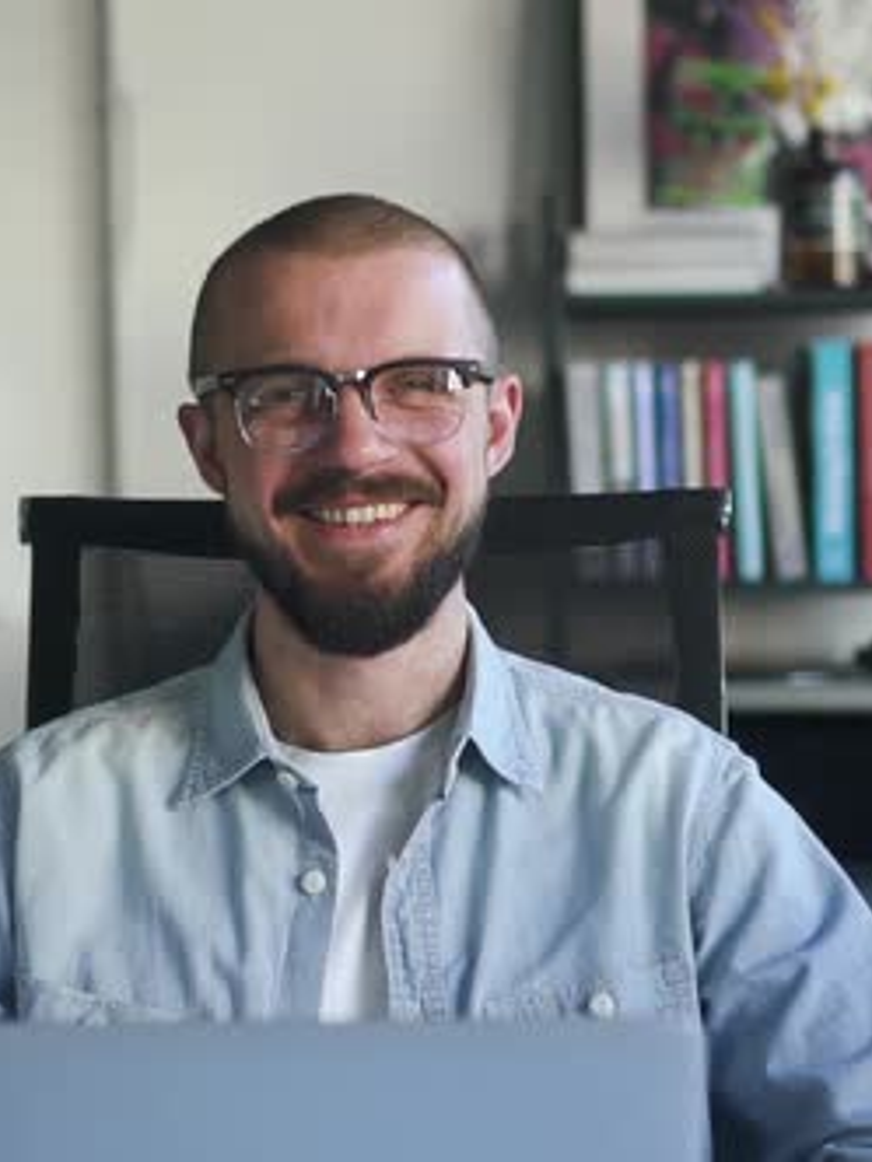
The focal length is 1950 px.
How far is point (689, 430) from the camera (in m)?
2.789
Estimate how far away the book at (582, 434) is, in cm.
279.5
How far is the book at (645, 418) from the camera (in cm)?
278.9
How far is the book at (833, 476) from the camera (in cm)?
277.0
